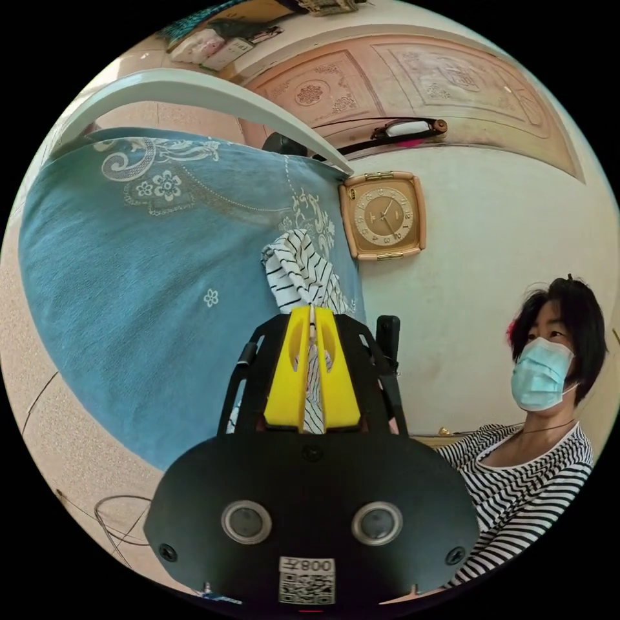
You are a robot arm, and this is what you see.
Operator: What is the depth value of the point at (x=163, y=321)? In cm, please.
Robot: 13.2 centimetres.
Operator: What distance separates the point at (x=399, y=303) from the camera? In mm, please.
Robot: 822 millimetres.
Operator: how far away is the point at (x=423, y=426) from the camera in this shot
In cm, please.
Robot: 127.6 centimetres.
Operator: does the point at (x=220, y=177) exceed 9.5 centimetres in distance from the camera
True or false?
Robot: True.
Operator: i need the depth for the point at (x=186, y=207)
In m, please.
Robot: 0.141 metres.
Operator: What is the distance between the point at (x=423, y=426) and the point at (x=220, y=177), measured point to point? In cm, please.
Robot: 196.3 centimetres.
